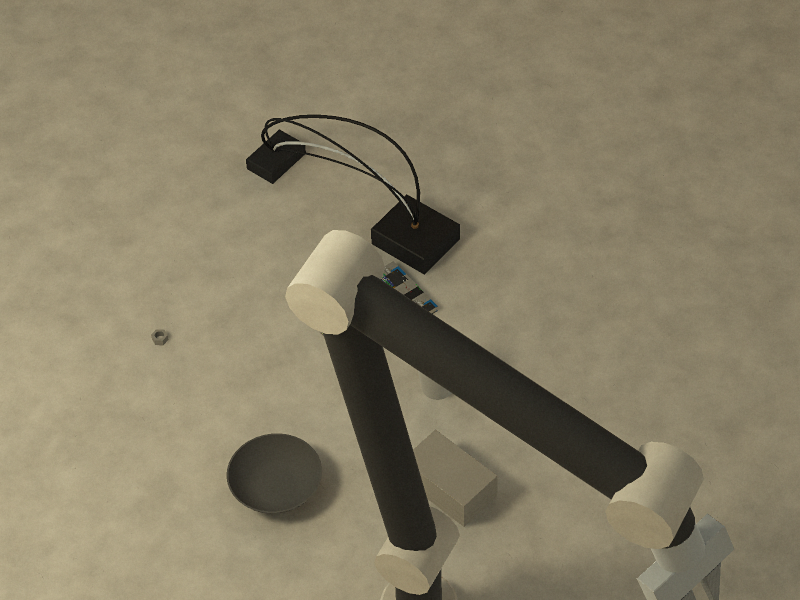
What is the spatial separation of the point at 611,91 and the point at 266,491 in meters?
1.133

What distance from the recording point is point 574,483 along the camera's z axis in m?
3.452

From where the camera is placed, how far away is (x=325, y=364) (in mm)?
3623

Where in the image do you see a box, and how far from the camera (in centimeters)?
[454, 478], 338.9 centimeters

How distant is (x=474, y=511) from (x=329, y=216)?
2.366 ft

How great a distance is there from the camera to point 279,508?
3.424m

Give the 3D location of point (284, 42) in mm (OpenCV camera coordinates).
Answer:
(-233, -521, 4140)

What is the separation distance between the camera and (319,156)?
376.0cm

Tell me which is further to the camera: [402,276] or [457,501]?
[402,276]

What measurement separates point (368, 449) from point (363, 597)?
47.6 centimetres

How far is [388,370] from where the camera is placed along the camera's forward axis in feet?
9.355

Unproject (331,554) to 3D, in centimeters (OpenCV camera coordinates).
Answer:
(-11.3, 41.9, 337.5)

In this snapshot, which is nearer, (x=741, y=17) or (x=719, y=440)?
(x=719, y=440)

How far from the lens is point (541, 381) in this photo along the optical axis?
3.588 metres

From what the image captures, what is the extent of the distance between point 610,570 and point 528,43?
48.69 inches

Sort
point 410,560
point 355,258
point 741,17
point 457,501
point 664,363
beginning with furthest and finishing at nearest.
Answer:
point 741,17 → point 664,363 → point 457,501 → point 410,560 → point 355,258

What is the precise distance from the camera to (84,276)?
3765 mm

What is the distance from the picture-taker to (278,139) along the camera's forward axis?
392.8 cm
